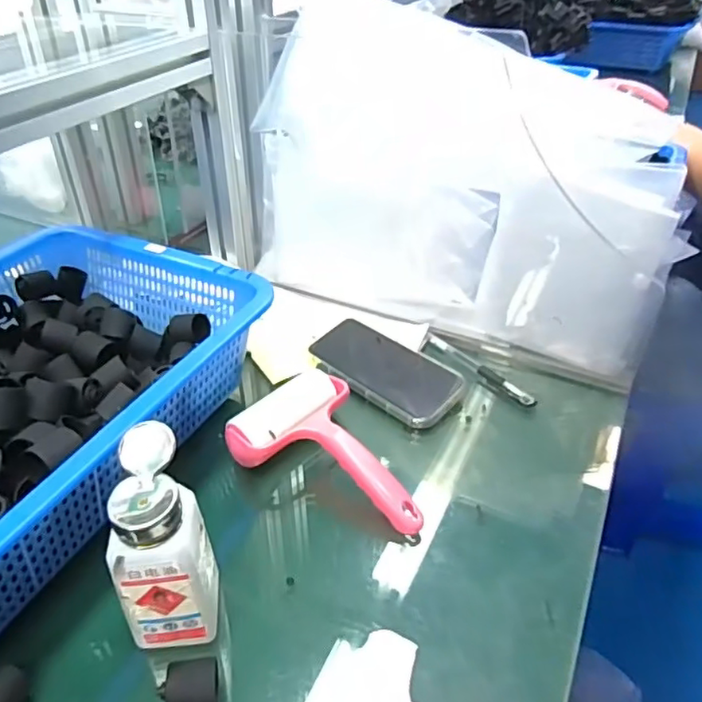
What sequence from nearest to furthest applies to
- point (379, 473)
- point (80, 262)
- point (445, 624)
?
point (445, 624), point (379, 473), point (80, 262)

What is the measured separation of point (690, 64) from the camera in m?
1.76

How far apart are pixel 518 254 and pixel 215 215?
355 mm

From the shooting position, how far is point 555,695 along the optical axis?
1.277ft

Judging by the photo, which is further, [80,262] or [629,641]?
[629,641]

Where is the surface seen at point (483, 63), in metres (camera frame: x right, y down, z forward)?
(0.121, -0.268, 0.541)

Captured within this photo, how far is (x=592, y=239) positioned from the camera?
537 mm

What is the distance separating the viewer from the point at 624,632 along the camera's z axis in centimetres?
116.1

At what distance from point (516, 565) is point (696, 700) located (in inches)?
36.43

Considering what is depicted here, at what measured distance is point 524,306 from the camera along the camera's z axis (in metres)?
0.62

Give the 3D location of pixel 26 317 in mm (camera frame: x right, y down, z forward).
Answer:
(-327, -35, 564)

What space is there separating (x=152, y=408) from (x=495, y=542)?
0.28 metres

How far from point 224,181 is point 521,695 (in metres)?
0.55

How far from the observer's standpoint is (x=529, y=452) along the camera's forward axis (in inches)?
28.74

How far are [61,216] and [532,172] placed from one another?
0.74 m

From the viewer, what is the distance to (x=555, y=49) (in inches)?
49.25

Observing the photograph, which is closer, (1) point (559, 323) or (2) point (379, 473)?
(2) point (379, 473)

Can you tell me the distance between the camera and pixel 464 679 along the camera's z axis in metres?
0.40

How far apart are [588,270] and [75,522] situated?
1.596 feet

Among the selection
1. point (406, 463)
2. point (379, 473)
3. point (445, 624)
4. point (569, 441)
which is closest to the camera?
point (445, 624)

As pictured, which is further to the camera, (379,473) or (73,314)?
(73,314)

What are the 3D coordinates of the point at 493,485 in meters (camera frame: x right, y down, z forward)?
(0.177, 0.167, 0.770)

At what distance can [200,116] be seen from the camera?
61.7cm
